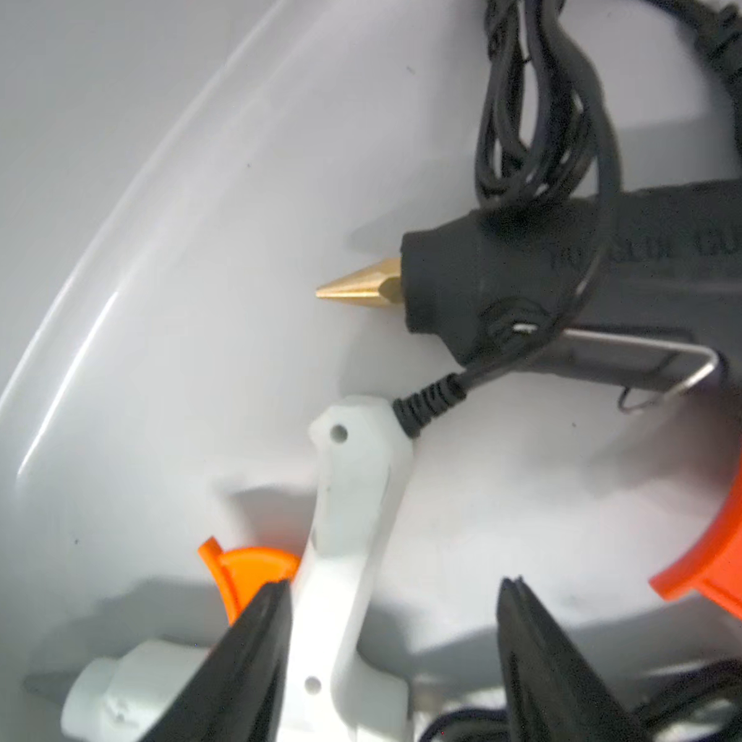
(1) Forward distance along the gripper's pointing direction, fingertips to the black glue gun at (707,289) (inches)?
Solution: about 0.8 in
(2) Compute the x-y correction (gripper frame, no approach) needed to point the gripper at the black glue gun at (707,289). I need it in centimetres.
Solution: 6.4 cm to the right / 6.3 cm up
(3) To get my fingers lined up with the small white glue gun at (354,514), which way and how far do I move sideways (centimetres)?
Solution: 1.0 cm to the left
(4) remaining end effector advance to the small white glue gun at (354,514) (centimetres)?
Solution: about 1.7 cm
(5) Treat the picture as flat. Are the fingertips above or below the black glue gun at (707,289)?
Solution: below
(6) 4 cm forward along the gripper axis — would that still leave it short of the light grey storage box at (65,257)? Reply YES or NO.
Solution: YES
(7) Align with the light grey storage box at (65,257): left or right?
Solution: left
